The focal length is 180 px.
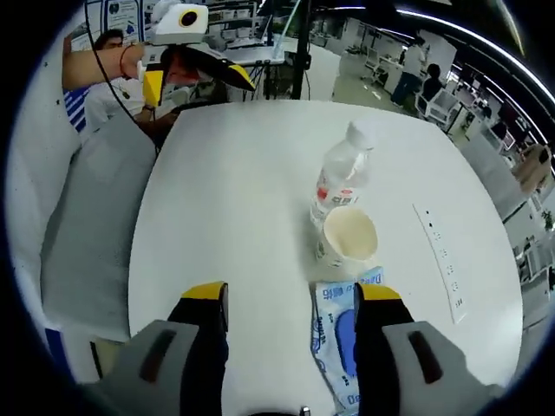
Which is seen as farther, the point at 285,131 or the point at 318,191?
the point at 285,131

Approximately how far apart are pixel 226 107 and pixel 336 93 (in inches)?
109.46

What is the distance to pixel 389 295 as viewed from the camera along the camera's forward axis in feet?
0.244

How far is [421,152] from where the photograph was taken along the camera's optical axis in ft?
1.562

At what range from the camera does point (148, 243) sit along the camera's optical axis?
0.784 feet

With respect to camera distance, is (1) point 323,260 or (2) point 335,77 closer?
(1) point 323,260

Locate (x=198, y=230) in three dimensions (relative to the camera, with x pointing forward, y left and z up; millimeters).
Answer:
(267, 144, -46)

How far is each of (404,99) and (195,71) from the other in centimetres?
377.0

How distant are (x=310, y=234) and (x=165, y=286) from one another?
24.3 centimetres

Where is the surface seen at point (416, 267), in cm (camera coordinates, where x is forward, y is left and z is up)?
(25.5, -23.4, -12.0)

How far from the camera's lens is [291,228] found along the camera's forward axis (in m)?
0.286

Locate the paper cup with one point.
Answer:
(347, 236)

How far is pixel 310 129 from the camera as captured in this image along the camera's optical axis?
0.450 meters

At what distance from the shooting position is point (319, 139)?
0.430m

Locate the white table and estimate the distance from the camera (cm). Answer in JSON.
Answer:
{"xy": [225, 191], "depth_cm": 31.5}

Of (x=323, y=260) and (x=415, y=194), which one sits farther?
(x=415, y=194)

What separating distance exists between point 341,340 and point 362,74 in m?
5.176

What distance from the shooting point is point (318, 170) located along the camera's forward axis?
1.197 feet

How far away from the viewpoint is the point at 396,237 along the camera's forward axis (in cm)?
29.0

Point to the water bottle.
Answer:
(341,178)

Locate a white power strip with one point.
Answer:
(440,261)
